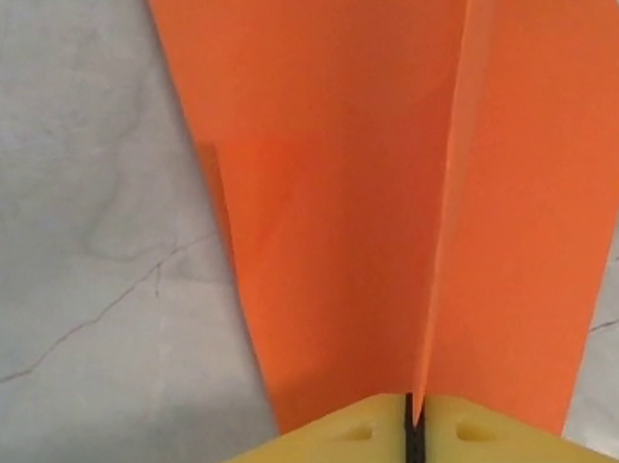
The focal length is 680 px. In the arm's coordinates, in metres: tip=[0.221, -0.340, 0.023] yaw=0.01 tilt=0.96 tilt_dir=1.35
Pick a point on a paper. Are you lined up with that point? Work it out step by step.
Paper: at (368, 71)
Where the gripper would land, going straight down: (400, 438)
Offset right in the picture ≈ -0.008 m
Offset up in the picture ≈ 0.059 m
Picture right, in the arm's axes = (cos(yaw), sin(yaw)) = (cos(0.01), sin(0.01)) = (1.000, 0.010)
Picture up, in the arm's axes = (-sin(yaw), cos(yaw)) = (-0.010, 1.000)
Move = offset right × picture right + offset up × picture up = -0.008 × (1.000, 0.010) + 0.059 × (-0.010, 1.000) = (-0.009, 0.059) m
Target = tip + move = (0.221, -0.340) + (-0.009, 0.059) = (0.212, -0.281) m
Length of the move = √((-0.009)² + 0.059²) = 0.060 m
Lined up (within 0.02 m)? 0.060 ≥ 0.02, so no
